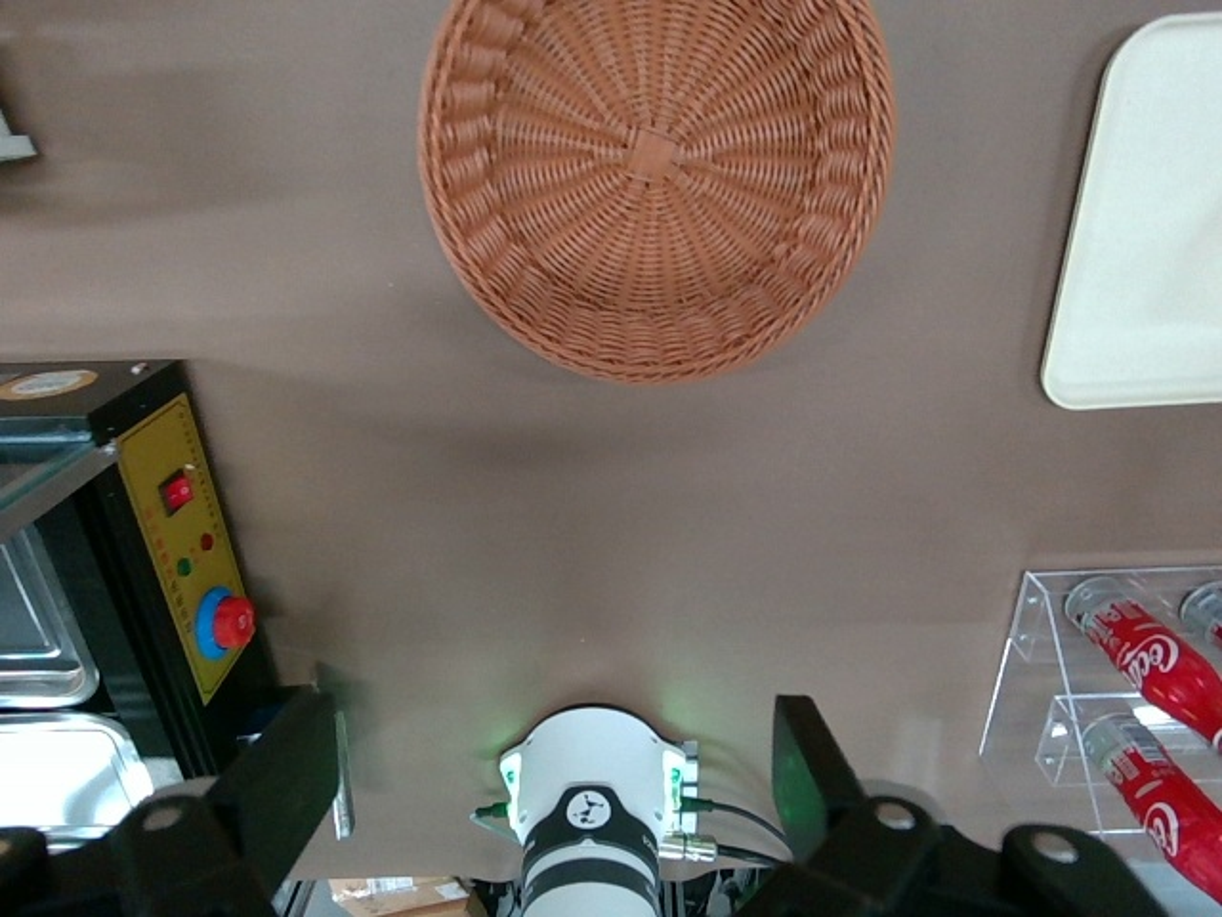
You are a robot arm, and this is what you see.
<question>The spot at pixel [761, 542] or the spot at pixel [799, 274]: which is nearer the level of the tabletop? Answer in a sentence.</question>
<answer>The one that's lower is the spot at pixel [761, 542].</answer>
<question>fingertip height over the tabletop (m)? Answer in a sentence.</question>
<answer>The fingertips are 0.425 meters off the tabletop.</answer>
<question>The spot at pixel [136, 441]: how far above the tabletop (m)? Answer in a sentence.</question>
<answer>Relative to the tabletop, the height of the spot at pixel [136, 441] is 0.089 meters.</answer>
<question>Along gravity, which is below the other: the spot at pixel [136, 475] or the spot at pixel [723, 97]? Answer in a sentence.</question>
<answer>Of the spot at pixel [136, 475] and the spot at pixel [723, 97], the spot at pixel [723, 97] is lower.</answer>
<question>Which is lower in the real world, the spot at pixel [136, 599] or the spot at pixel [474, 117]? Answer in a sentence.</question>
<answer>The one that's lower is the spot at pixel [474, 117].</answer>
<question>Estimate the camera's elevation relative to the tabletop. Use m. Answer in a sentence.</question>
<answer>The camera is 0.548 meters above the tabletop.</answer>
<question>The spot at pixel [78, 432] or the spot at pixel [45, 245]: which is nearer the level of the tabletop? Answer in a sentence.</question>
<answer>Of the spot at pixel [78, 432] and the spot at pixel [45, 245], the spot at pixel [45, 245] is lower.</answer>
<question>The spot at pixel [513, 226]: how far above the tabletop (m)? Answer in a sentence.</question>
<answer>Relative to the tabletop, the height of the spot at pixel [513, 226] is 0.015 meters.</answer>
